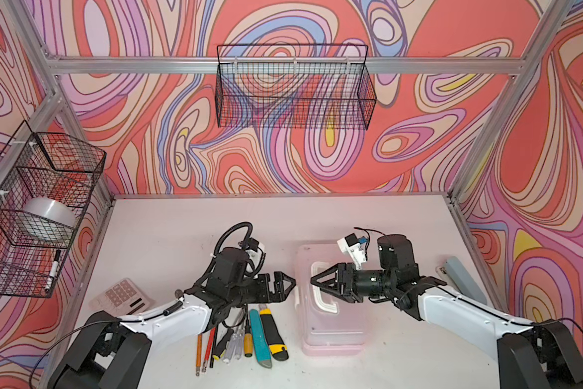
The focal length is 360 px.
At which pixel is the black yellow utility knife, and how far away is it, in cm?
(276, 346), 88.9 cm
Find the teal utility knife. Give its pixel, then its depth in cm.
(262, 350), 88.9 cm
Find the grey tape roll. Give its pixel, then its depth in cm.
(46, 208), 75.5 cm
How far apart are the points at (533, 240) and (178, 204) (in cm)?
103.9
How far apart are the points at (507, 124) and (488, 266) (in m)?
0.416
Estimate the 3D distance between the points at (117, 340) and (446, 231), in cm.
104.4
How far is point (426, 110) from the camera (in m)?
1.058
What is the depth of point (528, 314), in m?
0.942
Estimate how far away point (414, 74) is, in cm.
98.3
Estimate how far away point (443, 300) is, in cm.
60.8
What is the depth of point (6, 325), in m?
0.789
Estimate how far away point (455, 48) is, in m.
0.932
